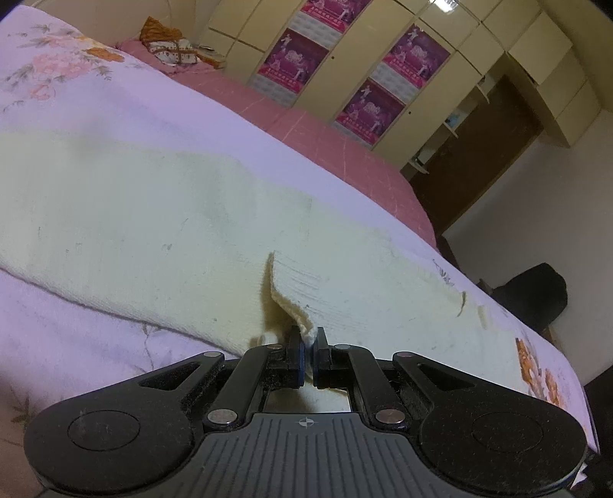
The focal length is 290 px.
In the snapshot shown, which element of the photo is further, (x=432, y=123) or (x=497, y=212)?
(x=497, y=212)

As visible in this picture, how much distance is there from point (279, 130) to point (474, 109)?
2456 millimetres

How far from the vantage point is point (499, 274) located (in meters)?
2.49

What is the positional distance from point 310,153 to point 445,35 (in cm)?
180.3

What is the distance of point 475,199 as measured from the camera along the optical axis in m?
3.06

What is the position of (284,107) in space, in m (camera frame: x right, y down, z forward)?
(-0.137, -0.908, 1.474)

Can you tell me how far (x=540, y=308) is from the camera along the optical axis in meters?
1.73

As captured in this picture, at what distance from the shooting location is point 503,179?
2812mm

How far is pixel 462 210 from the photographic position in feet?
10.39

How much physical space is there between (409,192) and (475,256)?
71.12 inches

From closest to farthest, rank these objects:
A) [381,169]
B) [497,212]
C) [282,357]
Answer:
[282,357] → [381,169] → [497,212]

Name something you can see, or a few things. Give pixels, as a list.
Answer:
- cream garment (153, 215)
- floral bed cover (76, 96)

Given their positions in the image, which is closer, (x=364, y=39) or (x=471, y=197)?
(x=364, y=39)

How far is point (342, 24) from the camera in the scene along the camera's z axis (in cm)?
159.1

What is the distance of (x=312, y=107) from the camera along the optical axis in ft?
6.78

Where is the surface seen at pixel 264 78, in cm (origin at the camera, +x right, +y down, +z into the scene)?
(-34.3, -147.8, 190.9)

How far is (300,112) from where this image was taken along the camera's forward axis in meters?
1.49

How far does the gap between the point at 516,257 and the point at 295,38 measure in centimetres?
282.7
